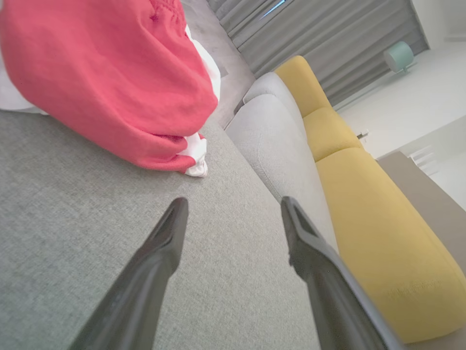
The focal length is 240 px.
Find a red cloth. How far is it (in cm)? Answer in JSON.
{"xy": [104, 63], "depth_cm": 14.8}
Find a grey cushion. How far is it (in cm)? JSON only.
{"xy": [264, 134], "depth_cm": 80.3}
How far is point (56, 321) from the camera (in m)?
0.12
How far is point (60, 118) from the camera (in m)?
0.13
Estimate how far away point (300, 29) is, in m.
3.15
